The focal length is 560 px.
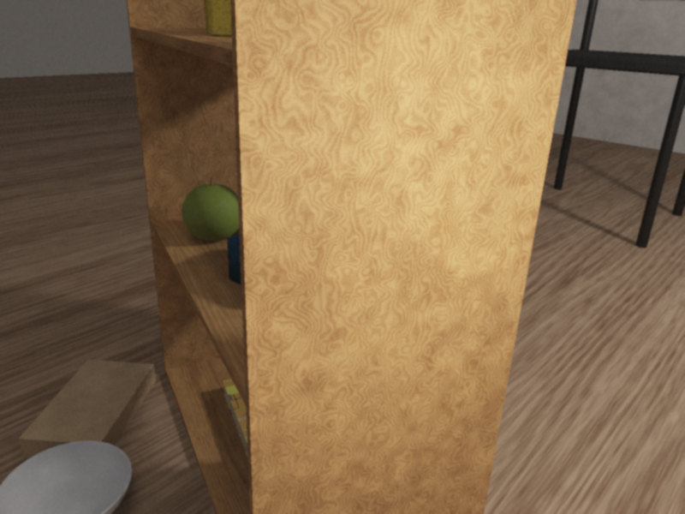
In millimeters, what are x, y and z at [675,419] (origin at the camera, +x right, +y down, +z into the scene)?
(491, 240, 833)

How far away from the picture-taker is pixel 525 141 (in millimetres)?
450

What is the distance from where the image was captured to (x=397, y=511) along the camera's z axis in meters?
0.552

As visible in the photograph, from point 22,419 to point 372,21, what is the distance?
2.399 ft

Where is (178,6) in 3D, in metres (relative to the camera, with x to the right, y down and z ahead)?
(-0.205, -0.313, 0.706)

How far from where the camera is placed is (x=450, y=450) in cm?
55.4

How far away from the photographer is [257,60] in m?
0.332

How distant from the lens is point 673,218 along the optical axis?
1.716 meters

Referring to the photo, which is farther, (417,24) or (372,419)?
(372,419)

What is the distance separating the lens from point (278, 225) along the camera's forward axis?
1.242 feet

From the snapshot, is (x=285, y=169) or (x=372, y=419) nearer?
(x=285, y=169)

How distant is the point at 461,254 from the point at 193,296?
10.98 inches

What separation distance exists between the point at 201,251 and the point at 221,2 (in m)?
0.300

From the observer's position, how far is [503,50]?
40.8cm

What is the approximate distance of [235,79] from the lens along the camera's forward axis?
1.098ft

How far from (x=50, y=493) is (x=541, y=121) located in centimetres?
66.5

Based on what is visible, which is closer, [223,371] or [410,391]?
[410,391]
